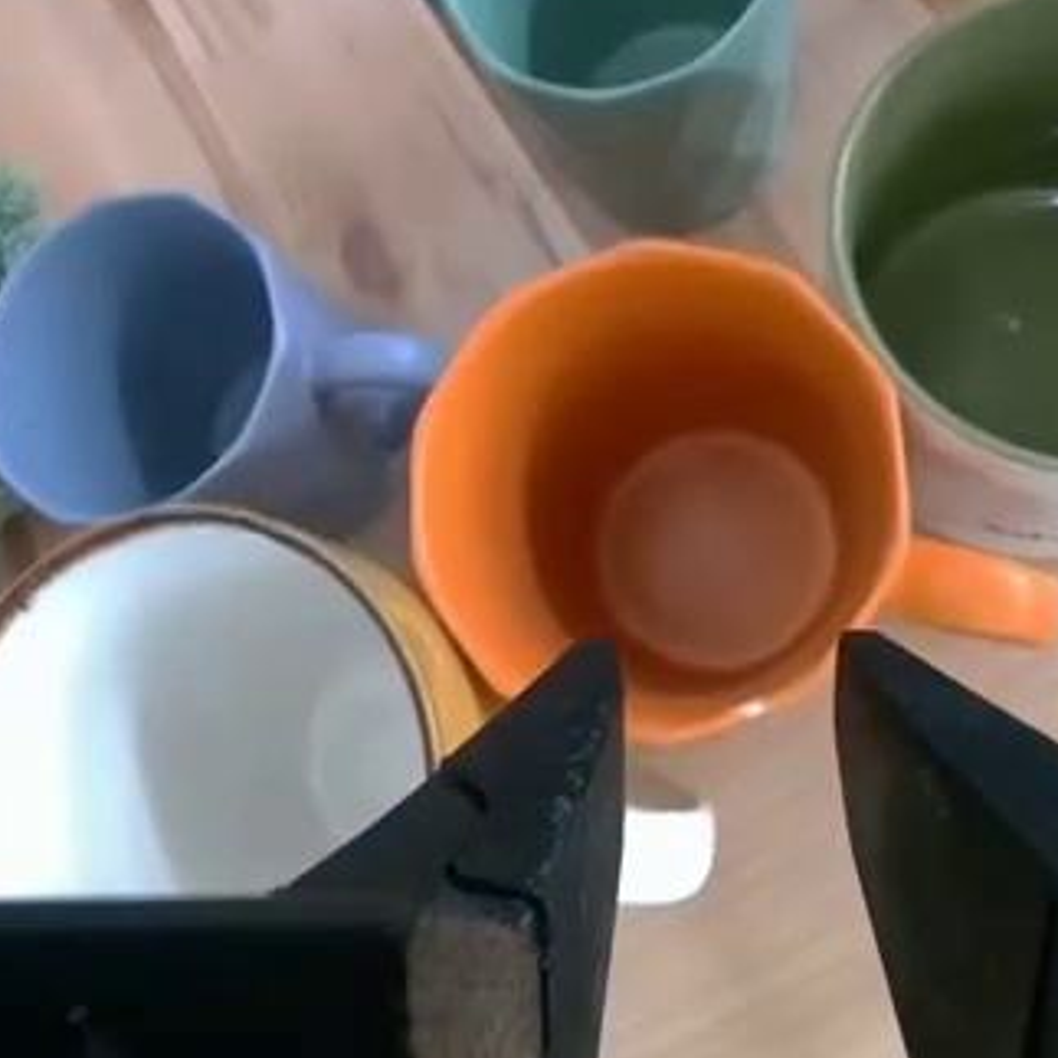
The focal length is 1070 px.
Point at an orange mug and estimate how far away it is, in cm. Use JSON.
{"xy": [656, 443], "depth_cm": 26.8}
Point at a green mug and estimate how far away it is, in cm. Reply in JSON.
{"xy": [620, 4], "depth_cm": 33.1}
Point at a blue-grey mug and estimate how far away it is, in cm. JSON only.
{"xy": [181, 384], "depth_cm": 33.6}
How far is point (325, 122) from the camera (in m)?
0.380
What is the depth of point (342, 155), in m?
0.376
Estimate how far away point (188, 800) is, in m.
0.239
